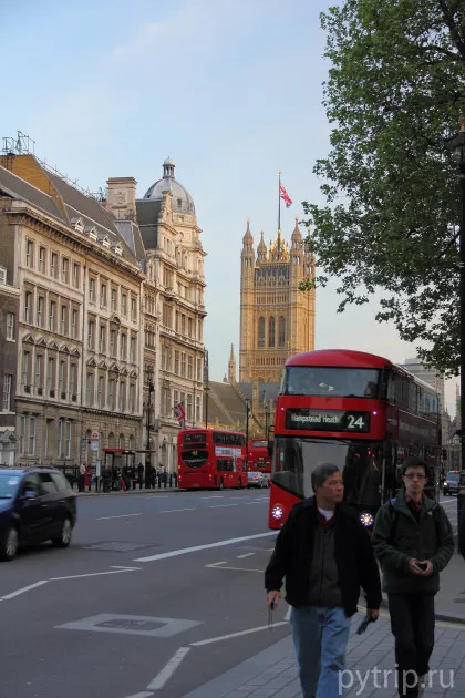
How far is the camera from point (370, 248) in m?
29.4

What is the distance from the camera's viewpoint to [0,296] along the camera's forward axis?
198ft

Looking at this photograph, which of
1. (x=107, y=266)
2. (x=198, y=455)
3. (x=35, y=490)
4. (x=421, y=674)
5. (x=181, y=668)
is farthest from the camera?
(x=107, y=266)

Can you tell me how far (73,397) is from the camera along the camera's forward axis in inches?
2827

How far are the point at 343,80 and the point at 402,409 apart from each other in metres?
9.34

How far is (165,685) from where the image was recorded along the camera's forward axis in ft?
28.7

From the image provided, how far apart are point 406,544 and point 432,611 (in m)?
0.50

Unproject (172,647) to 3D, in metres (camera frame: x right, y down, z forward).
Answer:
(-0.58, 2.86, 10.51)

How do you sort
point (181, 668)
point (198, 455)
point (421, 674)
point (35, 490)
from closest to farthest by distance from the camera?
point (421, 674) < point (181, 668) < point (35, 490) < point (198, 455)

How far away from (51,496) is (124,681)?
39.4ft

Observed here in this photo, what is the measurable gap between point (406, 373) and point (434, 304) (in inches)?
168

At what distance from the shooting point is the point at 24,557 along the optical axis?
1911cm

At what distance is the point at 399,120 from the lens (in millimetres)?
27781

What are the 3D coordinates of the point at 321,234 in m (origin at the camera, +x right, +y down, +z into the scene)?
(2.45, -3.15, 30.06)

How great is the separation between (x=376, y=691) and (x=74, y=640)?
3796 mm

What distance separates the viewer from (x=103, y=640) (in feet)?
35.2

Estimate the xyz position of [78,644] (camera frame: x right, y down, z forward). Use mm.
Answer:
(-1482, 2831, 10508)

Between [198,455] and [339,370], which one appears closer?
[339,370]

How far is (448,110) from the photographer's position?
88.9 ft

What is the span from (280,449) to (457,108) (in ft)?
32.9

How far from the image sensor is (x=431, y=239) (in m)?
28.0

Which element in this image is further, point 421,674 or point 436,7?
point 436,7

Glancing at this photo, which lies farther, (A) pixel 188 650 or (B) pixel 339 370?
(B) pixel 339 370
